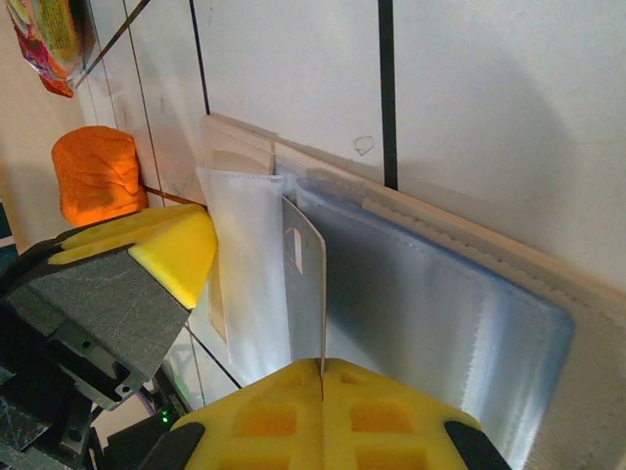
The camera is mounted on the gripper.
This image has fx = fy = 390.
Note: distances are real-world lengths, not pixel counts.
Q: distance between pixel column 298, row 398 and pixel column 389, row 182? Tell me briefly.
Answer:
My estimate is 4.8 cm.
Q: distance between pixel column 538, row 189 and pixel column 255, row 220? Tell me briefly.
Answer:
My estimate is 9.2 cm.
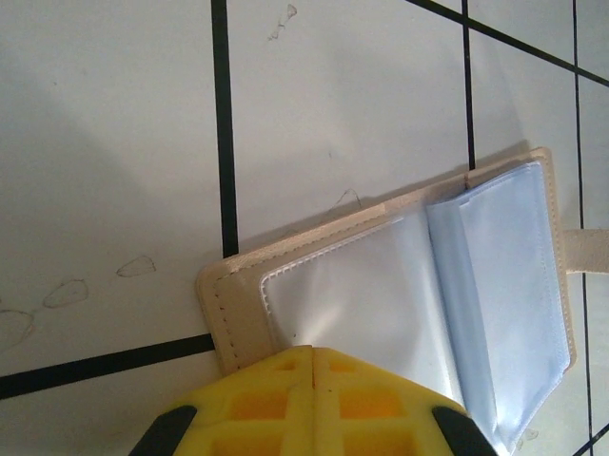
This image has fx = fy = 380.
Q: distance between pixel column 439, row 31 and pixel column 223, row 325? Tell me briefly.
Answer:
My estimate is 12.3 cm.
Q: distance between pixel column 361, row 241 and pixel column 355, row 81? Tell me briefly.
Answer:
My estimate is 4.7 cm.
